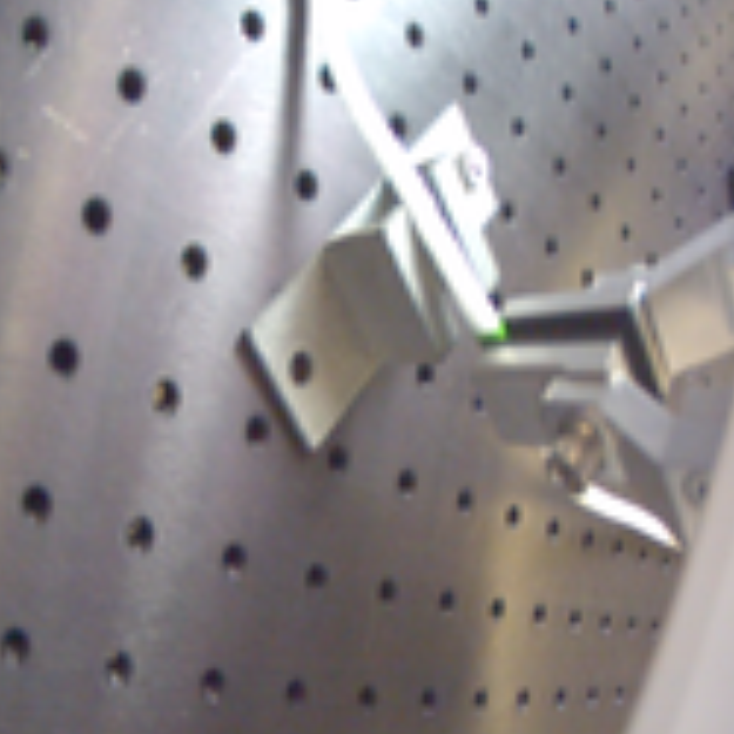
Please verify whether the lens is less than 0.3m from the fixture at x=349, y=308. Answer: yes
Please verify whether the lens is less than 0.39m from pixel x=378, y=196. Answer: yes
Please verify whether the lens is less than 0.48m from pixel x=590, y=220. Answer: yes
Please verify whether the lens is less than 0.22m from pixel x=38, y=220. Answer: yes
